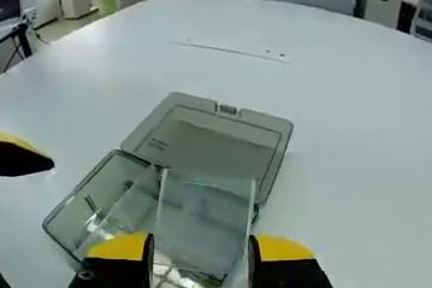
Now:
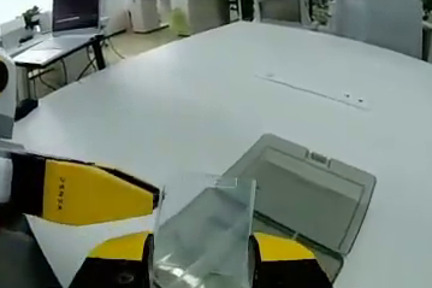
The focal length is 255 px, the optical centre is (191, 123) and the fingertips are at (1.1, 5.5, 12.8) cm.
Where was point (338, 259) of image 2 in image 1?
[254, 208]
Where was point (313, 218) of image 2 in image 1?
[226, 169]
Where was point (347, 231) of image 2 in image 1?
[263, 180]
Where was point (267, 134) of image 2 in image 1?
[174, 92]
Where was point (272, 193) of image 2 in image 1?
[181, 148]
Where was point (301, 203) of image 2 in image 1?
[212, 155]
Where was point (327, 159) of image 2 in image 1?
[238, 110]
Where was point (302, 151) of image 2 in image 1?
[211, 104]
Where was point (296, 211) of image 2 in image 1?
[208, 164]
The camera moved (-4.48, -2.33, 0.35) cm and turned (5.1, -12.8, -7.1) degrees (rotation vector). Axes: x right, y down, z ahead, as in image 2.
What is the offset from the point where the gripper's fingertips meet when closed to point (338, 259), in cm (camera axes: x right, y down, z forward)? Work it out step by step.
In image 1: (254, 208)
Lens distortion: too large to triangulate
Depth by eye ≈ 17.4 cm
Right of the camera ≈ 13.0 cm
Down from the camera ≈ 12.0 cm
Offset = (right, down, depth) - fingertips = (13.0, 12.0, 17.4) - (1.1, 5.5, 12.8) = (11.9, 6.5, 4.6) cm
Between the fingers? no
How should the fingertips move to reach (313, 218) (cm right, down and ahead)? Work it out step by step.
In image 1: (226, 169)
Lens distortion: too large to triangulate
Depth by eye ≈ 22.6 cm
Right of the camera ≈ 12.4 cm
Down from the camera ≈ 9.7 cm
Offset = (right, down, depth) - fingertips = (12.4, 9.7, 22.6) - (1.1, 5.5, 12.8) = (11.3, 4.2, 9.8) cm
Between the fingers? no
